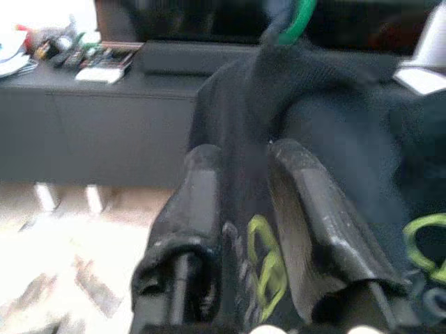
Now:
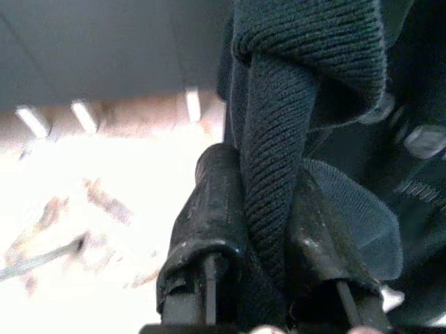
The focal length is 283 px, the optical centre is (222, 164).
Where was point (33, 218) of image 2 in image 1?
[14, 294]
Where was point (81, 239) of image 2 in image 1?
[57, 325]
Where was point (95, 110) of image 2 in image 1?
[104, 193]
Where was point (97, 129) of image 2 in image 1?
[102, 211]
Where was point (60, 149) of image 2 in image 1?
[61, 225]
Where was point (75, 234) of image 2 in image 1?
[52, 318]
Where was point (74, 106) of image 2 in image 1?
[88, 185]
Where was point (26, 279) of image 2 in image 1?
out of view
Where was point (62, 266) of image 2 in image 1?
out of view
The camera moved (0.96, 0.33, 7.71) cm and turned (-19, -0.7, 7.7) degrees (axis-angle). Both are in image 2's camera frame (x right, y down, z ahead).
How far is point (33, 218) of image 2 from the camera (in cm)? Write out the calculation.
Match in image 1: (14, 294)
Lens distortion: small
With the camera's turn undone = (14, 294) rotated by (19, 0.7, -7.7) degrees = (51, 215)
Parallax in x = 51 - 33 = 18 px
Pixels from centre = 51 - 222 = -171 px
Depth = (focal length × move right - pixels from centre × move ahead) / parallax = (283 × 0.96 - (-171) × 7.71) / 18 = (271.68 - (-1318.41)) / 18 = 1590.09 / 18 = 88.3 cm
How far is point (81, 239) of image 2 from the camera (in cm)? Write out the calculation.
Match in image 1: (57, 325)
Lens distortion: small
With the camera's turn undone = (57, 325) rotated by (19, 0.7, -7.7) degrees = (96, 234)
Parallax in x = 96 - 81 = 15 px
Pixels from centre = 96 - 222 = -126 px
Depth = (focal length × move right - pixels from centre × move ahead) / parallax = (283 × 0.96 - (-126) × 7.71) / 15 = (271.68 - (-971.46)) / 15 = 1243.14 / 15 = 82.9 cm
